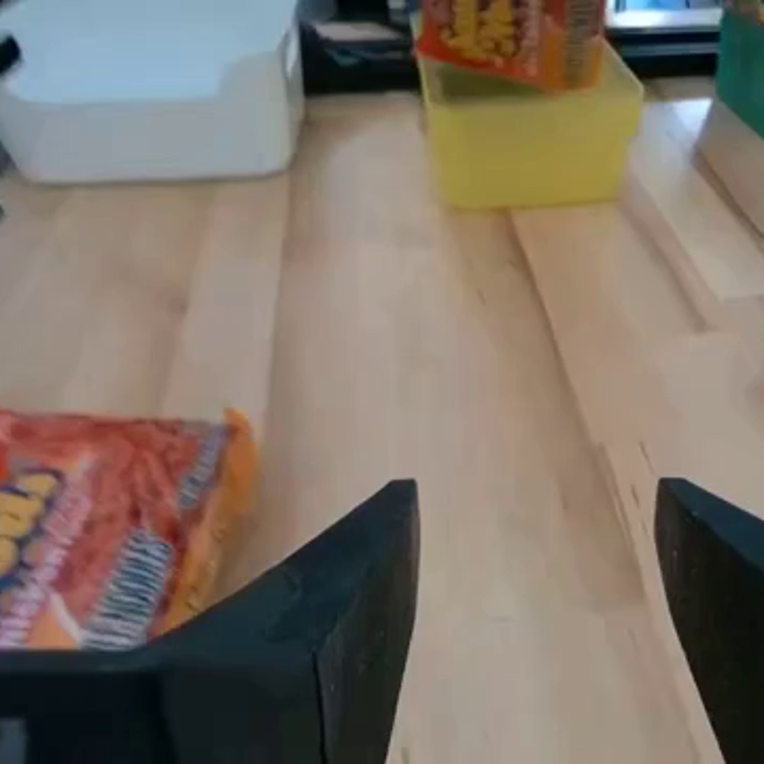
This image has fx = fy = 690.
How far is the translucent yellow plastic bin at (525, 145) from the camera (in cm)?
40.1
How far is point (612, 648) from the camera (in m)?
0.226
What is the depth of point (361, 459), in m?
0.285
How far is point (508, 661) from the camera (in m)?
0.223
